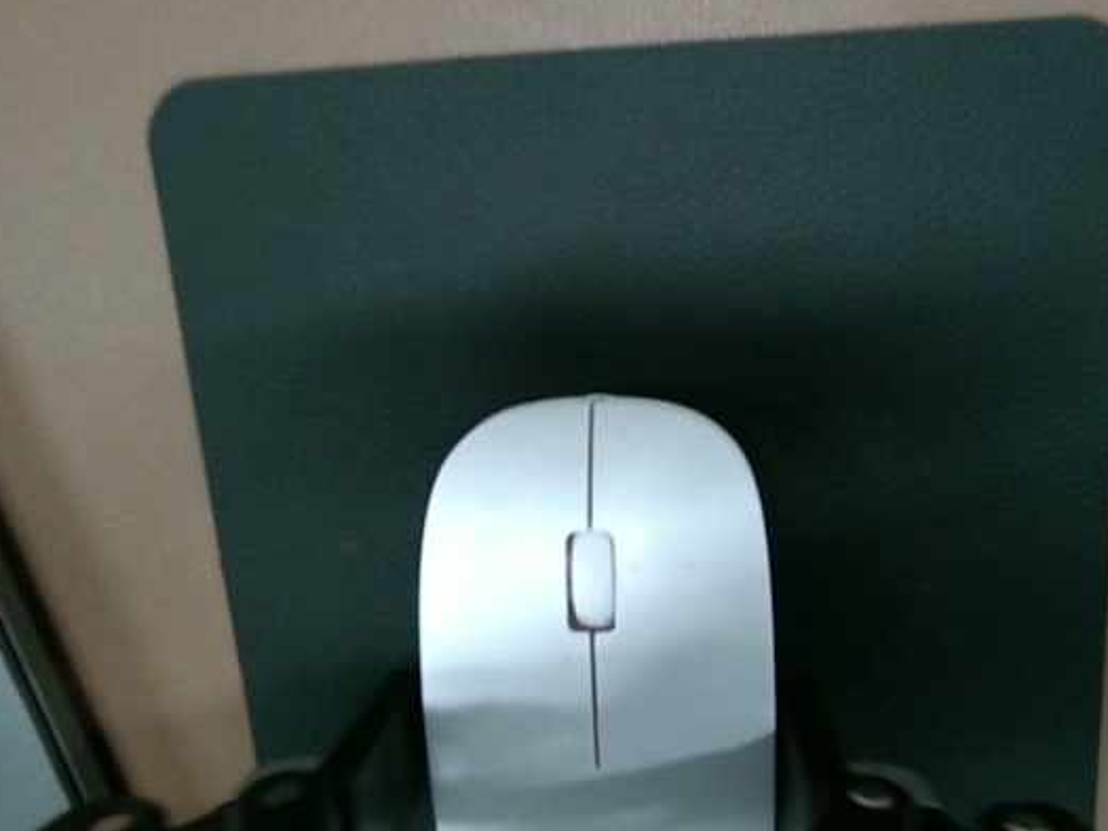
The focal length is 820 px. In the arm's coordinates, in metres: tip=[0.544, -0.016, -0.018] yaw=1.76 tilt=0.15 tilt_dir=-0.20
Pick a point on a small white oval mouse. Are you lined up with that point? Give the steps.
Small white oval mouse: at (596, 644)
Where the gripper would land: (598, 710)
Error right in the picture: about 0.004 m
Error up in the picture: about 0.033 m
Picture right, in the arm's axes = (cos(yaw), sin(yaw)) = (cos(1.76), sin(1.76)) = (-0.188, 0.982)
Picture up, in the arm's axes = (-sin(yaw), cos(yaw)) = (-0.982, -0.188)
Move = error right * picture right + error up * picture up = 0.004 * (-0.188, 0.982) + 0.033 * (-0.982, -0.188) = (-0.033, -0.002) m
Goal = tip + move = (0.544, -0.016) + (-0.033, -0.002) = (0.511, -0.018) m
Distance to move = sqrt((-0.033)^2 + (-0.002)^2) = 0.033 m
Lined up (within 0.02 m)? 0.033 >= 0.02, so no
